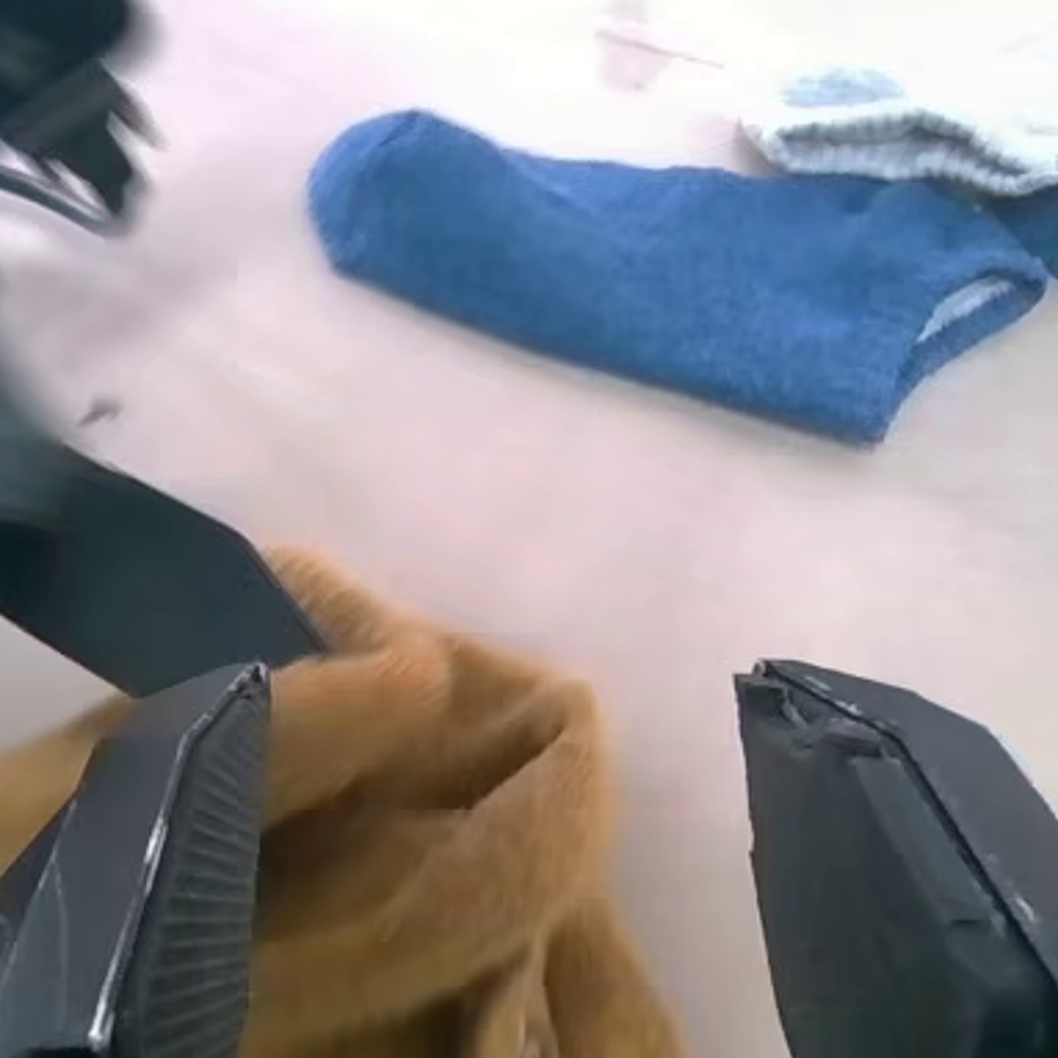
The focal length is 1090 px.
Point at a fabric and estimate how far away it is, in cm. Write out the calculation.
Location: (796, 299)
Endpoints: (319, 231), (1000, 328)
Span in pixels = √((1000 − 319)² + (328 − 231)²) = 688 px
Real span ≈ 16.1 cm
Distance = focal length × real span ÷ span in pixels = 1090 × 16.1 ÷ 688 = 25.5 cm
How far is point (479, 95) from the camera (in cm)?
31.1
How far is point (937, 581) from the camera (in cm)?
21.0
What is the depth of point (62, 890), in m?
0.07
